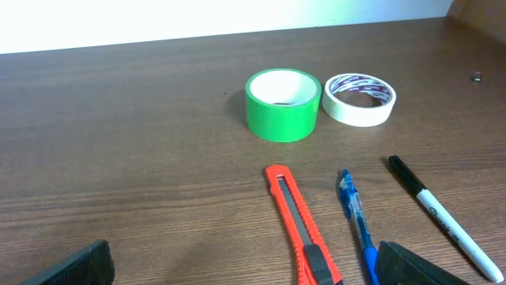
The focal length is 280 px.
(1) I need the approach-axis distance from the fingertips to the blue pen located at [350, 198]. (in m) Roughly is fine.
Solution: 0.15
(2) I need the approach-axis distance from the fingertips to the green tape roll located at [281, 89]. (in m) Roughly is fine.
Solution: 0.31
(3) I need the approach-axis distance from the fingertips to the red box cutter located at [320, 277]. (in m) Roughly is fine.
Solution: 0.08
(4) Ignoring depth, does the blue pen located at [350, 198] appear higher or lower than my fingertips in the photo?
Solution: higher
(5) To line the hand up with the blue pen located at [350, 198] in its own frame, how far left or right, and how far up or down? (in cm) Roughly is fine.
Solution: right by 10 and down by 8
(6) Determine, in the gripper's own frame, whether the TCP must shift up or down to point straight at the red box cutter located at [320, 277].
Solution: down
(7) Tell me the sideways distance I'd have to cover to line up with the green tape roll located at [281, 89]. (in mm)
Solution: right by 46
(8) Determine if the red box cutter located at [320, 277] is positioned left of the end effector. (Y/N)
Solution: N
